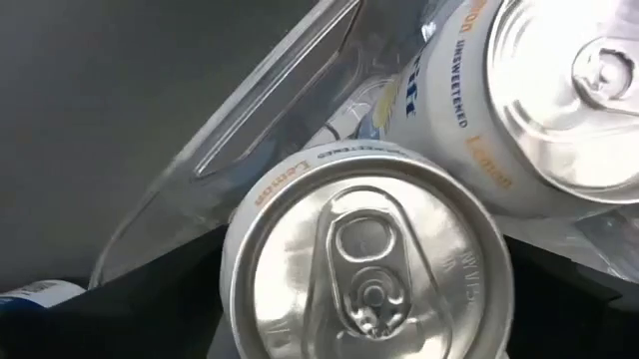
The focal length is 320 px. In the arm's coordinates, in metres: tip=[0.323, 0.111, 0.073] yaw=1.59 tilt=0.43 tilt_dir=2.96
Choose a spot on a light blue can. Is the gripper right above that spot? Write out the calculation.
Light blue can: pixel (368, 260)
Where the gripper would land: (352, 239)
Error right in the picture ≈ -0.004 m
Error up in the picture ≈ -0.001 m
Picture right, in the arm's axes = (cos(yaw), sin(yaw)) = (cos(1.59), sin(1.59)) = (-0.019, 1.000)
Picture up, in the arm's axes = (-sin(yaw), cos(yaw)) = (-1.000, -0.019)
Move = error right × picture right + error up × picture up = -0.004 × (-0.019, 1.000) + (-0.001) × (-1.000, -0.019) = (0.001, -0.004) m
New position = tip + move = (0.323, 0.111) + (0.001, -0.004) = (0.324, 0.107) m
Distance to move = √(0.001² + (-0.004)²) = 0.004 m
Lined up (within 0.02 m)? 0.004 < 0.02, so yes
